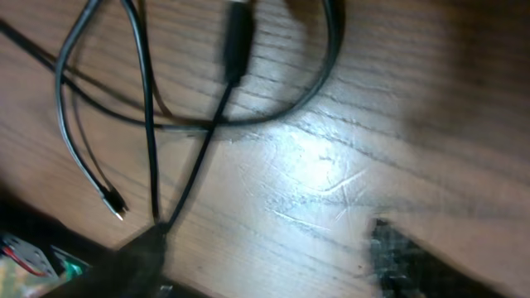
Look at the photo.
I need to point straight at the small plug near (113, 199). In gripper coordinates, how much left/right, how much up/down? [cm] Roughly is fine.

Left 13 centimeters, down 6 centimeters.

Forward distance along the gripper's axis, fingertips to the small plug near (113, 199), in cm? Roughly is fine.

Roughly 12 centimeters.

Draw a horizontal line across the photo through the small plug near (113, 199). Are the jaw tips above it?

No.

